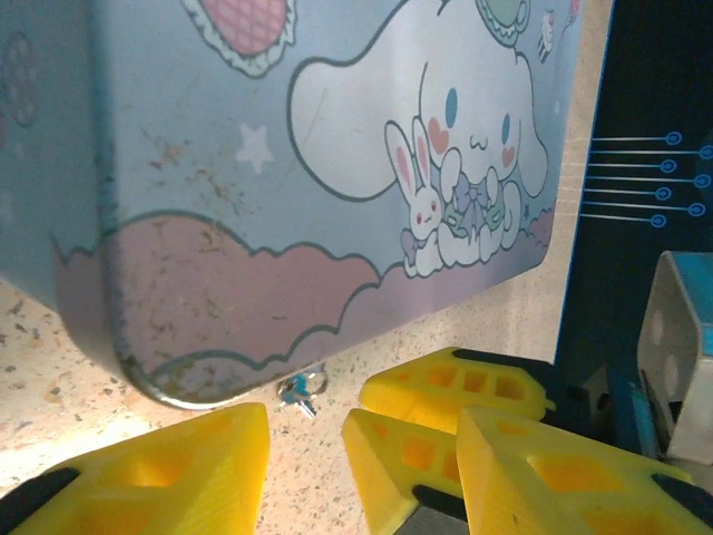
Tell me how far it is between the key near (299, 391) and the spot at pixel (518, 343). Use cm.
About 32.4 centimetres apart.

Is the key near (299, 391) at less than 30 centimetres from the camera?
Yes.

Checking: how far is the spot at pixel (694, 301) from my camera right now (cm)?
Roughly 10.5 centimetres from the viewpoint.

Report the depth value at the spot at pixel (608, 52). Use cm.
About 62.6 centimetres.

